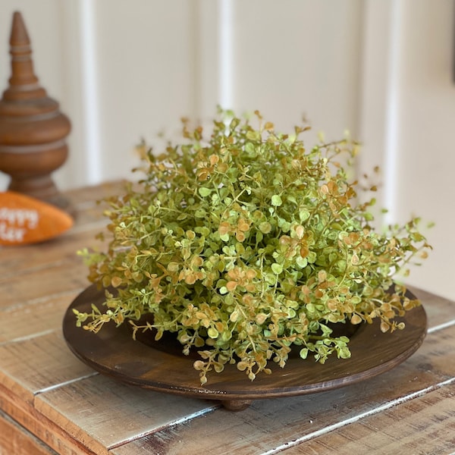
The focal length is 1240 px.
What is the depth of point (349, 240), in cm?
107.4
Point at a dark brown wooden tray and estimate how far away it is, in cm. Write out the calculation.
Position in the image: (236, 382)
Edges: (69, 346), (403, 361)
Size in pixels = sqrt((403 - 69)**2 + (361 - 346)**2) = 334 px
Physical size ~ 29.5 cm
Depth = focal length * physical size / size in pixels = 1240 * 29.5 / 334 = 109.5 cm
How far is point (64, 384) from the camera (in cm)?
116.7
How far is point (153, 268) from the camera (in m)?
1.136
